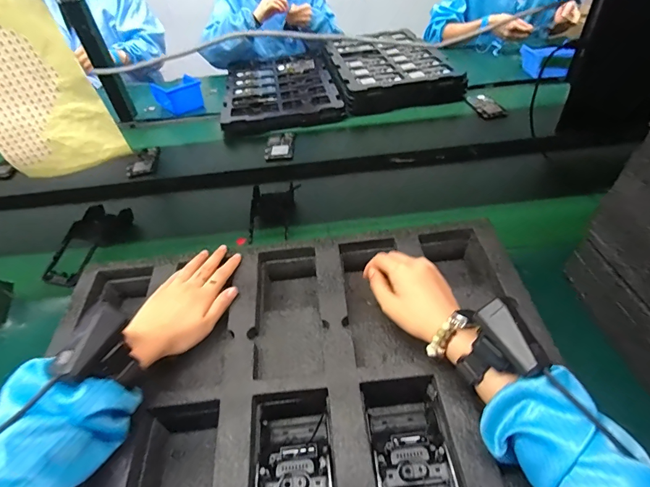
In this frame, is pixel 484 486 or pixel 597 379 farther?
pixel 597 379

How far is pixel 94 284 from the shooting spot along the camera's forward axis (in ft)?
1.762

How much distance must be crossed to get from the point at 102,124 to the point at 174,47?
4.399ft

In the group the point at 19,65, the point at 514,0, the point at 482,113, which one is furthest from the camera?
the point at 514,0

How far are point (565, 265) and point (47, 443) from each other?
655 millimetres

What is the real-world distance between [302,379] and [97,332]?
0.672 feet

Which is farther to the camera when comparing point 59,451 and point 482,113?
point 482,113

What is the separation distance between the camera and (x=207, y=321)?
45.0 centimetres

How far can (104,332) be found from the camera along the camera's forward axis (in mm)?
346

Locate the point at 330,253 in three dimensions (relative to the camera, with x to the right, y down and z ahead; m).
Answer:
(0.008, 0.014, 0.526)

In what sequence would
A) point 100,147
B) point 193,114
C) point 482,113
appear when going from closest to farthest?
point 100,147
point 482,113
point 193,114

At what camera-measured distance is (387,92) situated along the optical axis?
99.7cm

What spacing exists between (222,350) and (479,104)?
2.971ft

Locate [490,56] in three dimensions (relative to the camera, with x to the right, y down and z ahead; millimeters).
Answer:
(550, -622, 1250)

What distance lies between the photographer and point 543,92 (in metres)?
0.988

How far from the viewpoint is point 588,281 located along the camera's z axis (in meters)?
0.530

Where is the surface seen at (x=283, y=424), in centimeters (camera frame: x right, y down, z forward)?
(-4.8, 21.2, 44.3)

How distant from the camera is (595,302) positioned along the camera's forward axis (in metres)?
0.517

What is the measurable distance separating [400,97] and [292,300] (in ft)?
2.265

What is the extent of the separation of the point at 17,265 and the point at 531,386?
32.89 inches

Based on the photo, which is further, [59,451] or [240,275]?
[240,275]

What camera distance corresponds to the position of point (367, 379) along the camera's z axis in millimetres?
407

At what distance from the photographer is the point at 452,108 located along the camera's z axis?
101.9 cm
